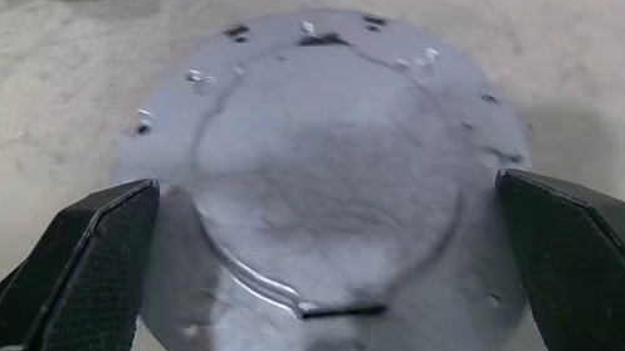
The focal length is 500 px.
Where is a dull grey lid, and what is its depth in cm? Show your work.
Position in the image: (328, 172)
Edge pixels: (159, 214), (501, 214)
Span in the image = 501 − 159 = 342 px
Real span ≈ 6.9 cm
Depth = focal length × real span ÷ span in the image = 500 × 6.9 ÷ 342 = 10.1 cm
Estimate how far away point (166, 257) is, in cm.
9.9
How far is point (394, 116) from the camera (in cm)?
10.8
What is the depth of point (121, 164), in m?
0.113
